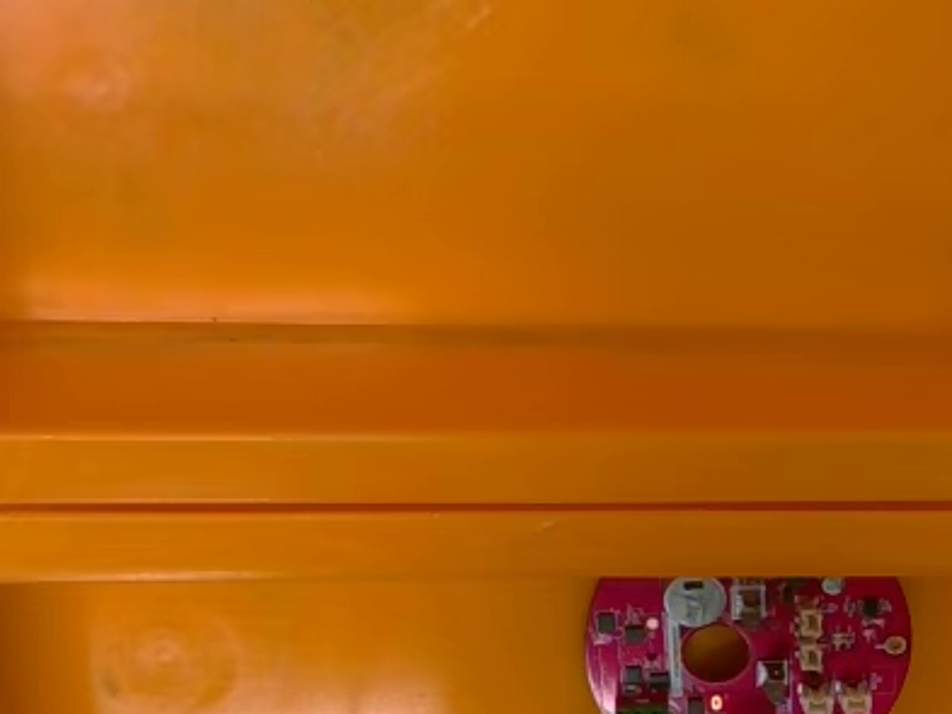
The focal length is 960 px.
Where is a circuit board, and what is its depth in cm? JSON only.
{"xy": [672, 678], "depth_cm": 27.6}
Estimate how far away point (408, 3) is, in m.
0.214
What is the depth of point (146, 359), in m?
0.217
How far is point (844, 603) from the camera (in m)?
0.262
